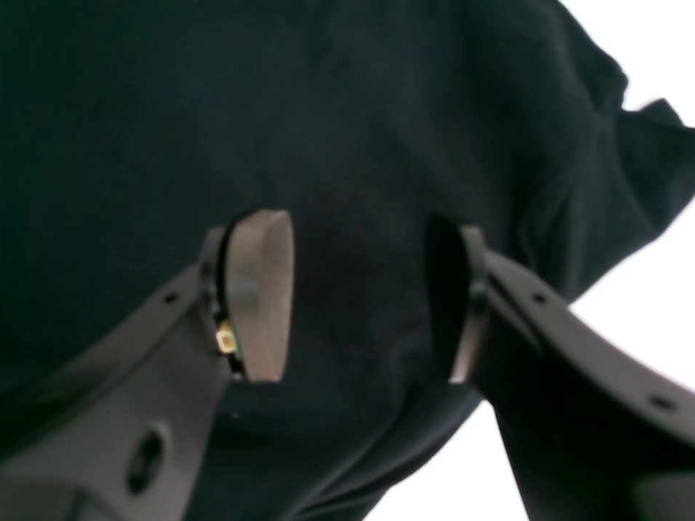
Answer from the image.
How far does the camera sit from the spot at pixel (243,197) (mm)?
171
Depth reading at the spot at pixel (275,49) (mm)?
179
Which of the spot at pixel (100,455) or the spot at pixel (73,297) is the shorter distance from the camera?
spot at pixel (100,455)
